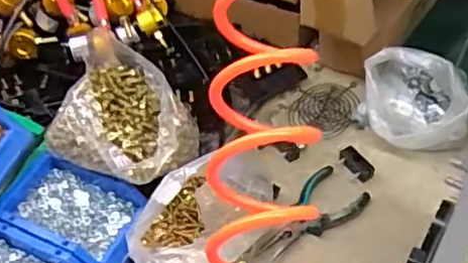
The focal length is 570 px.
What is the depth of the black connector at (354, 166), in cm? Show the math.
Edges: (342, 149), (371, 179)
Physical span: about 5.5 cm
Span in pixels = sqrt((371 - 342)^2 + (179 - 149)^2) = 42 px
Depth = focal length * physical span / span in pixels = 570 * 5.5 / 42 = 74.6 cm
